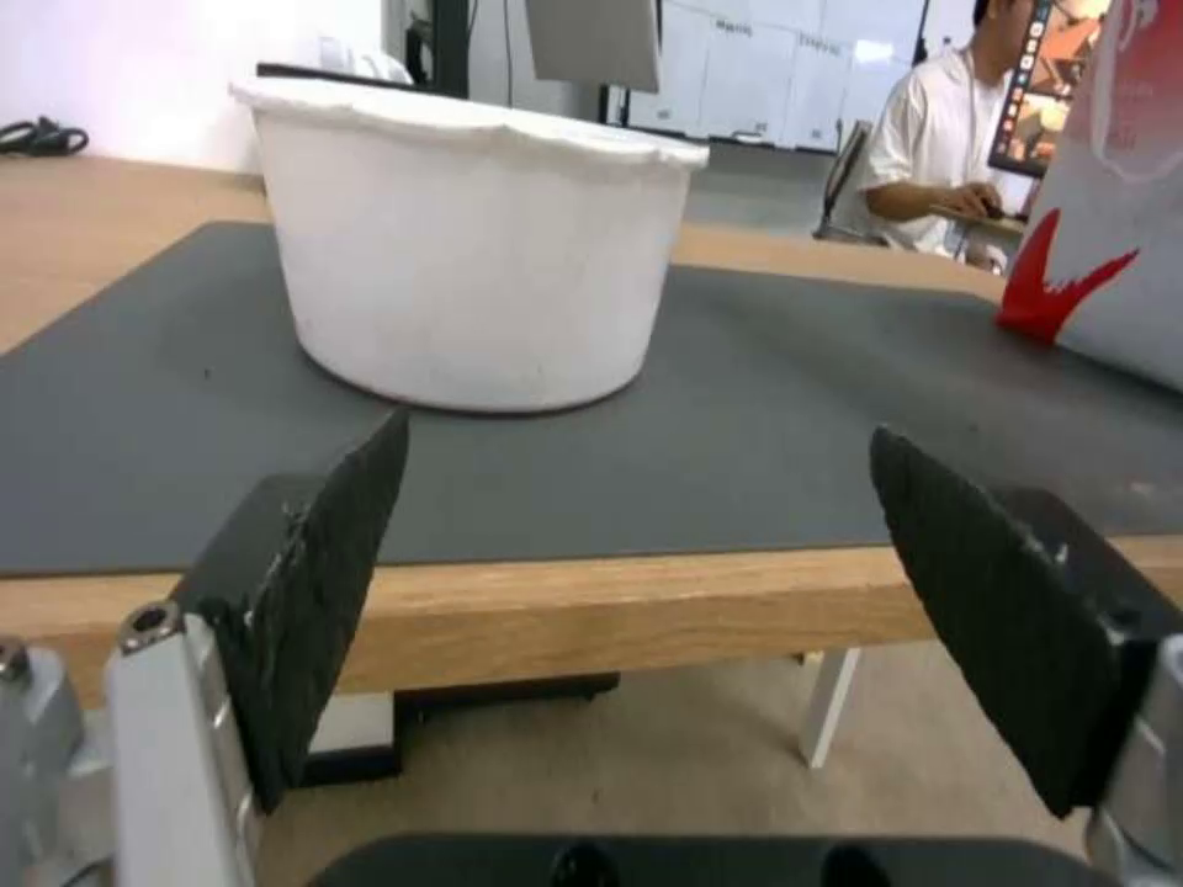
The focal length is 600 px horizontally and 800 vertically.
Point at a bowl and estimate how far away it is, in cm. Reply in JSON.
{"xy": [476, 266], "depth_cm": 26.2}
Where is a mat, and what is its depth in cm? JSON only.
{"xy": [739, 419], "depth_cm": 34.8}
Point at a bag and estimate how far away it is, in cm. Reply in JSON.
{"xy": [1108, 247], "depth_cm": 48.0}
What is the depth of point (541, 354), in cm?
29.5
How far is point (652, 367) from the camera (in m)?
0.391
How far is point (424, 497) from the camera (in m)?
0.244
